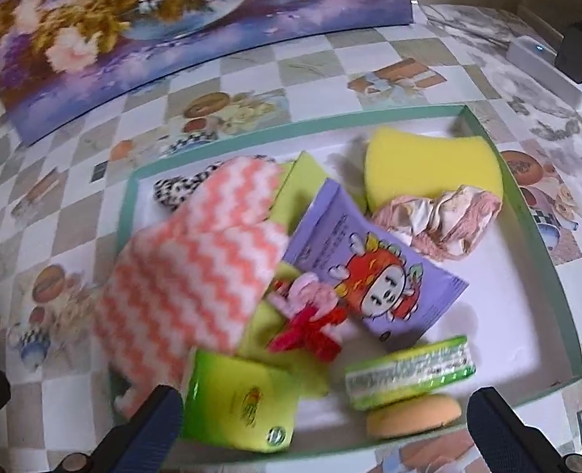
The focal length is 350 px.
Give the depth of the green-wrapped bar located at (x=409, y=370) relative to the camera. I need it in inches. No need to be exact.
6 in or so.
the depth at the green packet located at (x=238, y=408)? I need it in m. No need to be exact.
0.16 m.
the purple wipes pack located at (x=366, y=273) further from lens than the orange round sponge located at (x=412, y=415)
yes
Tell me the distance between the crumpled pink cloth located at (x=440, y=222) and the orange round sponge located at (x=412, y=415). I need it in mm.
Around 110 mm.
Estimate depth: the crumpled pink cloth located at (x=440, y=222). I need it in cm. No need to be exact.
19 cm, roughly.
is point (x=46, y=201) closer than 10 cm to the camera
no
